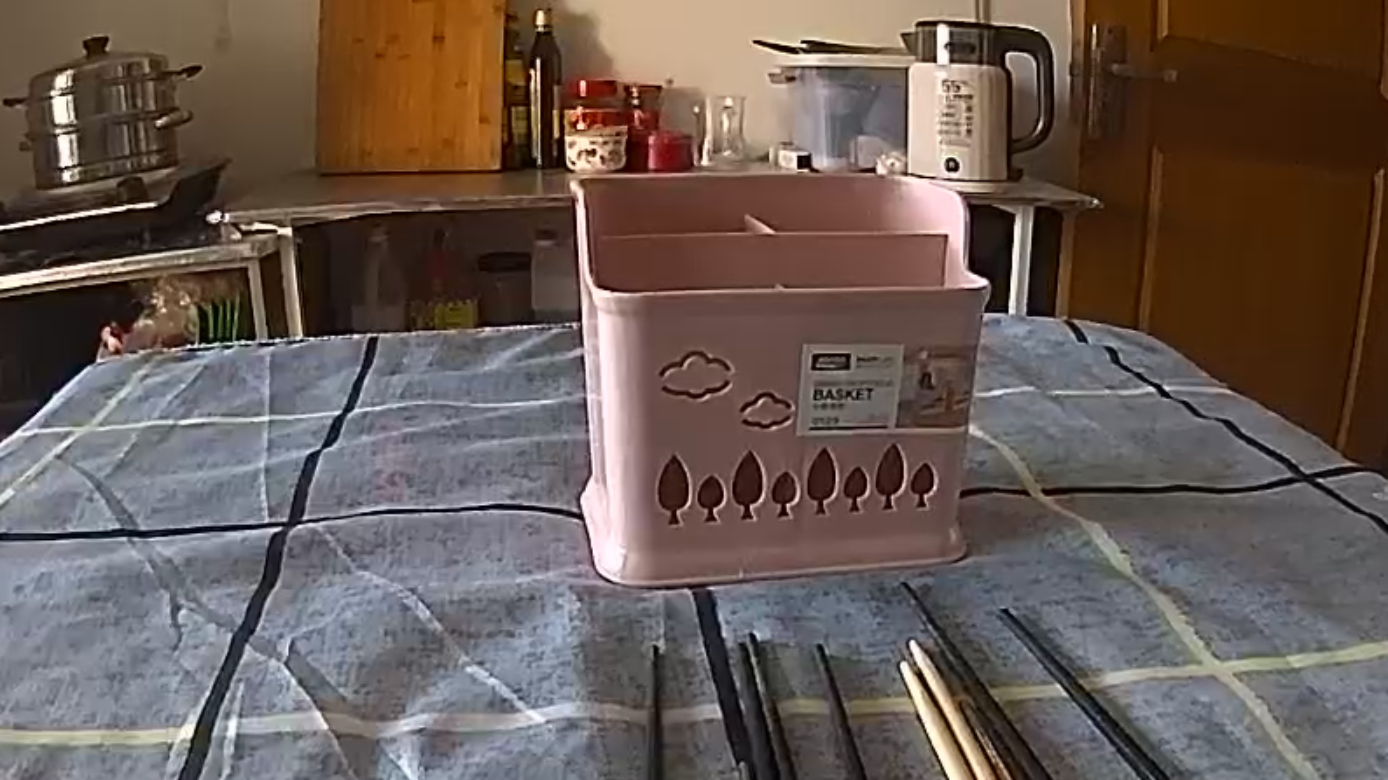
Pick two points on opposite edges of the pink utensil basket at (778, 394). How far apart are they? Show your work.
Physical size ≈ 14.5 cm
Opposite edges: (586, 382), (974, 371)
Apparent size = √((974 − 586)² + (382 − 371)²) = 388 px
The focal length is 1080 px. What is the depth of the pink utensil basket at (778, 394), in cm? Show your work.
Depth = focal length × physical size ÷ apparent size = 1080 × 14.5 ÷ 388 = 40.4 cm
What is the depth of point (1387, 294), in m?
1.548
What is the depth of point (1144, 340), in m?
0.712
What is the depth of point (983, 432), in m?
0.536
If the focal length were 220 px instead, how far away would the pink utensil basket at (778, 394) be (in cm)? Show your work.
Depth = focal length × physical size ÷ apparent size = 220 × 14.5 ÷ 388 = 8.2 cm
